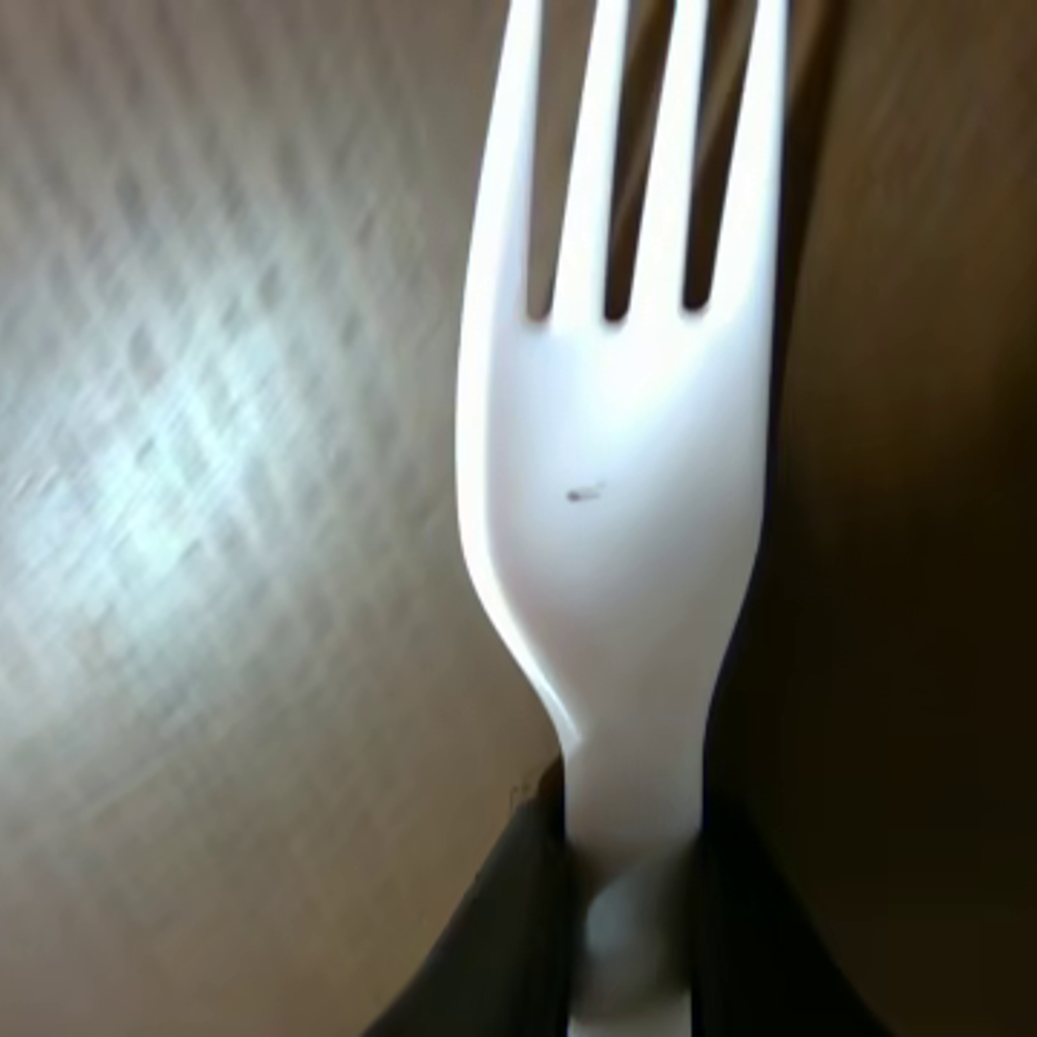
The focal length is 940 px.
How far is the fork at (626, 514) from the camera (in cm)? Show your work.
Physical size ~ 2.6 cm
Edge pixels: (460, 506), (760, 521)
Apparent size = sqrt((760 - 460)**2 + (521 - 506)**2) = 300 px
Depth = focal length * physical size / apparent size = 940 * 2.6 / 300 = 8.1 cm
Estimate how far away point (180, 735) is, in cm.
9.5
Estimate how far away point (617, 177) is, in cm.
7.3
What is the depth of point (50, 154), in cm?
7.4
